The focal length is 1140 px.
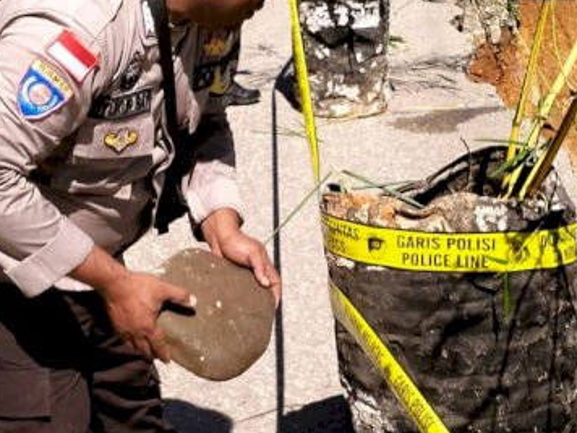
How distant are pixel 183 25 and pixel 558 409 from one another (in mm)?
1387

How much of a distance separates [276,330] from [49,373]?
81.3 inches

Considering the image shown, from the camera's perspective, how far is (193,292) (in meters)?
2.69

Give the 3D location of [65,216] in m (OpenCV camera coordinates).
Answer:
(-0.50, 0.00, 2.57)

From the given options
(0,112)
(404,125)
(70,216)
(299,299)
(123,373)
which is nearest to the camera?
(0,112)

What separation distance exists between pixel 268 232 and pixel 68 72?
3.60 metres

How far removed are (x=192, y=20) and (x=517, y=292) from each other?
3.43 feet

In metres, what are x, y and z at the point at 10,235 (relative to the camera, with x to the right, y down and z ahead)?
(-0.56, 0.04, 2.30)

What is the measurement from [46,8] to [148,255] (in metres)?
3.36

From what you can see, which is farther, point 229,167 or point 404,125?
point 404,125

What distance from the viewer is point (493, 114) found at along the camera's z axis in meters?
7.51

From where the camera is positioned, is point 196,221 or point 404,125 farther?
point 404,125

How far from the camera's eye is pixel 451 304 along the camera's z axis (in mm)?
2826

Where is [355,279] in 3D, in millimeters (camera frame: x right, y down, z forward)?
(170, 160, 2912)

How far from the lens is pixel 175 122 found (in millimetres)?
2632

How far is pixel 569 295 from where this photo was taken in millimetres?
2932

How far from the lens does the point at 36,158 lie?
2.28m

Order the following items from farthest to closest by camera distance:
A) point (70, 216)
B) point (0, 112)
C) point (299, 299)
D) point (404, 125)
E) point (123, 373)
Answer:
point (404, 125)
point (299, 299)
point (123, 373)
point (70, 216)
point (0, 112)

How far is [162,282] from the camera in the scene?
8.22 feet

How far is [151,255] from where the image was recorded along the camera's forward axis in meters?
5.53

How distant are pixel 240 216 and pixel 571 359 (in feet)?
3.09

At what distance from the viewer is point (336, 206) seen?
2931 millimetres

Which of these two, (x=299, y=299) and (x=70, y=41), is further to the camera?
(x=299, y=299)
